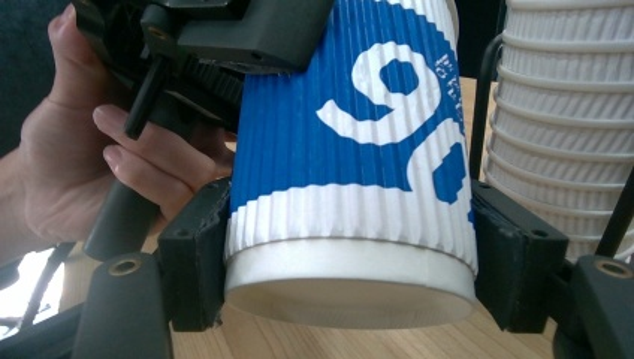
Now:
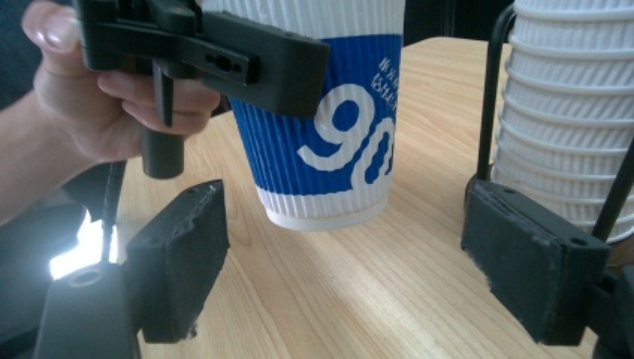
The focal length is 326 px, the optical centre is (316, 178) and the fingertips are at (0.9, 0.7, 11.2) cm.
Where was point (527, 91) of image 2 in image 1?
[518, 122]
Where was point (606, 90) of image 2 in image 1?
[602, 123]
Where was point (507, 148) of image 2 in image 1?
[497, 181]
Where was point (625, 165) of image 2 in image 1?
[623, 198]
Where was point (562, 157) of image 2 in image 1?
[557, 191]
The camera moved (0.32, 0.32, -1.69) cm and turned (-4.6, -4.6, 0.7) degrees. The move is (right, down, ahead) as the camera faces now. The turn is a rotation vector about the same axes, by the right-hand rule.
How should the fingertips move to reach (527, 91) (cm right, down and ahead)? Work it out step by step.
In image 1: (518, 122)
Lens distortion: small
With the camera's turn undone = (518, 122) rotated by (4.6, 4.6, -0.7) degrees = (559, 88)
Parallax in x = 559 − 527 = 32 px
Pixels from centre = 559 − 316 = 243 px
Depth = (focal length × move right − pixels from centre × move ahead) ÷ parallax = (326 × 0.32 − 243 × (-1.69)) ÷ 32 = (104.32 − (-410.67)) ÷ 32 = 514.99 ÷ 32 = 16.1 cm
Right of the camera = (x − centre x) × depth ÷ focal length = (527 − 316) × 16.1 ÷ 326 = 10.4 cm
Down from the camera = (y − centre y) × depth ÷ focal length = (91 − 178) × 16.1 ÷ 326 = -4.3 cm
Offset = (right, down, depth) − fingertips = (10.4, -4.3, 16.1) − (0.9, 0.7, 11.2) = (9.5, -5.0, 4.9) cm
Between the fingers? no
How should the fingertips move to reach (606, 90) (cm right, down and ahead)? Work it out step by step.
In image 1: (602, 123)
Lens distortion: small
With the camera's turn undone = (602, 123) rotated by (4.6, 4.6, -0.7) degrees = (657, 86)
Parallax in x = 657 − 606 = 51 px
Pixels from centre = 657 − 316 = 341 px
Depth = (focal length × move right − pixels from centre × move ahead) ÷ parallax = (326 × 0.32 − 341 × (-1.69)) ÷ 51 = (104.32 − (-576.29)) ÷ 51 = 680.61 ÷ 51 = 13.3 cm
Right of the camera ≈ 12.0 cm
Down from the camera ≈ -3.6 cm
Offset = (right, down, depth) − fingertips = (12.0, -3.6, 13.3) − (0.9, 0.7, 11.2) = (11.1, -4.3, 2.1) cm
Between the fingers? no
